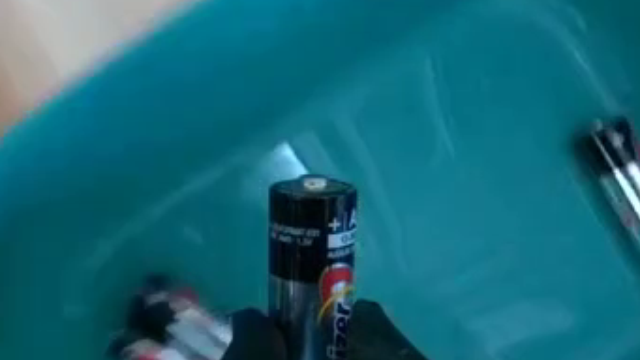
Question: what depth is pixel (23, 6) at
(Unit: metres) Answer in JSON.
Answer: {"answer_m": 0.180}

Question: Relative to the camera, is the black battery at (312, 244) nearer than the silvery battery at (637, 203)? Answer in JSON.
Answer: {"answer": true}

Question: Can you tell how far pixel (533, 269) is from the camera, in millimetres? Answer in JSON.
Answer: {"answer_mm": 191}

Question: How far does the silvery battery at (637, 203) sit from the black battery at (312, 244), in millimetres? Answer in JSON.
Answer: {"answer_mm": 140}

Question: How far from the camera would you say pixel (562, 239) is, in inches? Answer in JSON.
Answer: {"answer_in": 7.6}

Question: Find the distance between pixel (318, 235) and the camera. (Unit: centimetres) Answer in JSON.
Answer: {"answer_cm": 9.1}

